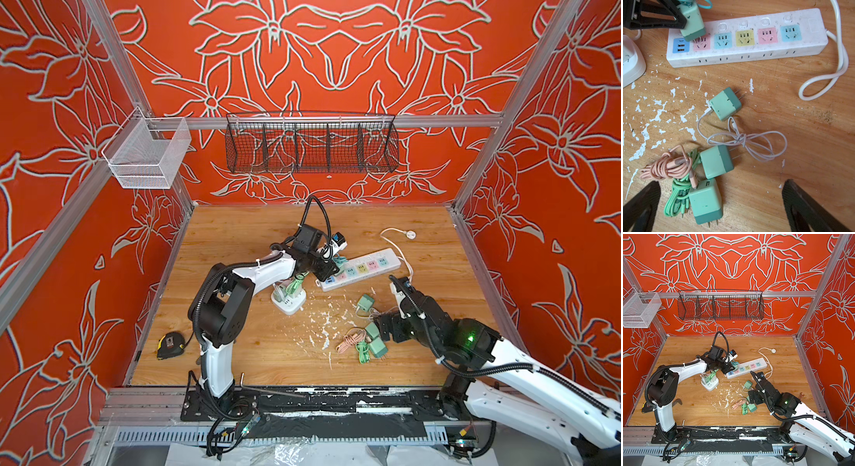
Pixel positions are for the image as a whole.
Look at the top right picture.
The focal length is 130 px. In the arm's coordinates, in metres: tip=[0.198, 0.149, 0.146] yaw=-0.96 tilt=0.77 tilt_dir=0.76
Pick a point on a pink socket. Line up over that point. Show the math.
Pink socket: pixel (705, 45)
Going straight down, the gripper lands at: (730, 169)
Error right in the picture ~ -0.043 m
Error up in the picture ~ 0.212 m
Picture right, in the arm's axes = (cos(yaw), sin(yaw)) = (cos(-0.96), sin(-0.96)) = (0.574, -0.819)
Picture up, in the arm's axes = (-sin(yaw), cos(yaw)) = (0.819, 0.574)
Move = error right * picture right + error up * picture up = -0.043 * (0.574, -0.819) + 0.212 * (0.819, 0.574) = (0.149, 0.157) m
Target = tip + move = (0.198, 0.149) + (0.149, 0.157) = (0.347, 0.306) m
Distance to move = sqrt(0.149**2 + 0.157**2) = 0.216 m
Lined up already (within 0.02 m)? 0.216 >= 0.02, so no
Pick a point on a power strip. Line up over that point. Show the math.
Power strip: pixel (801, 50)
Going straight down, the gripper lands at: (730, 169)
Error right in the picture ~ 0.136 m
Error up in the picture ~ 0.193 m
Picture right, in the arm's axes = (cos(yaw), sin(yaw)) = (cos(-0.96), sin(-0.96)) = (0.574, -0.819)
Picture up, in the arm's axes = (-sin(yaw), cos(yaw)) = (0.819, 0.574)
Move = error right * picture right + error up * picture up = 0.136 * (0.574, -0.819) + 0.193 * (0.819, 0.574) = (0.236, -0.001) m
Target = tip + move = (0.198, 0.149) + (0.236, -0.001) = (0.434, 0.148) m
Distance to move = sqrt(0.236**2 + (-0.001)**2) = 0.236 m
Lined up already (within 0.02 m)? 0.236 >= 0.02, so no
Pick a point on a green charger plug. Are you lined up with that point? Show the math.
Green charger plug: pixel (694, 28)
Going straight down, the gripper lands at: (730, 169)
Error right in the picture ~ -0.053 m
Error up in the picture ~ 0.214 m
Picture right, in the arm's axes = (cos(yaw), sin(yaw)) = (cos(-0.96), sin(-0.96)) = (0.574, -0.819)
Picture up, in the arm's axes = (-sin(yaw), cos(yaw)) = (0.819, 0.574)
Move = error right * picture right + error up * picture up = -0.053 * (0.574, -0.819) + 0.214 * (0.819, 0.574) = (0.145, 0.166) m
Target = tip + move = (0.198, 0.149) + (0.145, 0.166) = (0.343, 0.315) m
Distance to move = sqrt(0.145**2 + 0.166**2) = 0.220 m
Lined up (within 0.02 m)? 0.220 >= 0.02, so no
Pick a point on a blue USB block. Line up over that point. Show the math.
Blue USB block: pixel (681, 45)
Going straight down, the gripper lands at: (730, 169)
Error right in the picture ~ -0.093 m
Error up in the picture ~ 0.219 m
Picture right, in the arm's axes = (cos(yaw), sin(yaw)) = (cos(-0.96), sin(-0.96)) = (0.574, -0.819)
Picture up, in the arm's axes = (-sin(yaw), cos(yaw)) = (0.819, 0.574)
Move = error right * picture right + error up * picture up = -0.093 * (0.574, -0.819) + 0.219 * (0.819, 0.574) = (0.126, 0.202) m
Target = tip + move = (0.198, 0.149) + (0.126, 0.202) = (0.324, 0.351) m
Distance to move = sqrt(0.126**2 + 0.202**2) = 0.238 m
Lined up already (within 0.02 m)? 0.238 >= 0.02, so no
